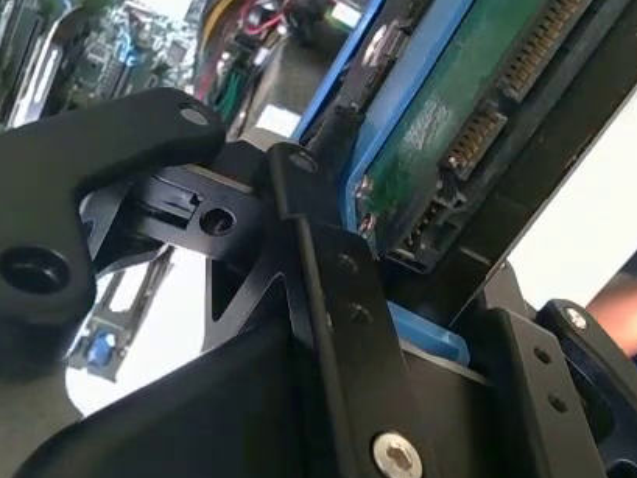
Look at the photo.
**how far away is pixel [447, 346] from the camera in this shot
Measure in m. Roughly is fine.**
0.10 metres.

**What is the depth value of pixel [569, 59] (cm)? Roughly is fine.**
9 centimetres.

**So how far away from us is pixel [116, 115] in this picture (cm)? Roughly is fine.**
9 centimetres.

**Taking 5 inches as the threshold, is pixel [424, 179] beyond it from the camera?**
No.

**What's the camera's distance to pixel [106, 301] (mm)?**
433 millimetres.

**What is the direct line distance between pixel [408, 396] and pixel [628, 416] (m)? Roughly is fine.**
0.05 metres.

